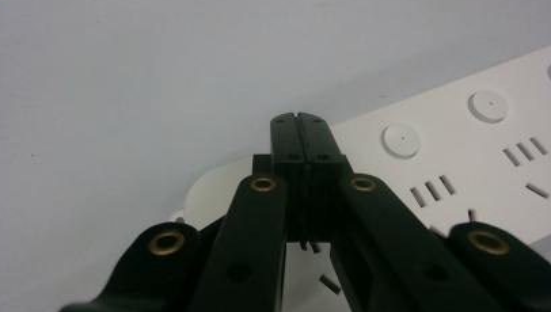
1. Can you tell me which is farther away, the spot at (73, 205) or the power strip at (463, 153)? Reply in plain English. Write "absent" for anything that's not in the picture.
The spot at (73, 205) is more distant.
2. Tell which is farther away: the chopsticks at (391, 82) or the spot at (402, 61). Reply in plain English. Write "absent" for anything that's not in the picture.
absent
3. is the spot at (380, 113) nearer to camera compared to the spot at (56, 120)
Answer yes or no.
Yes.
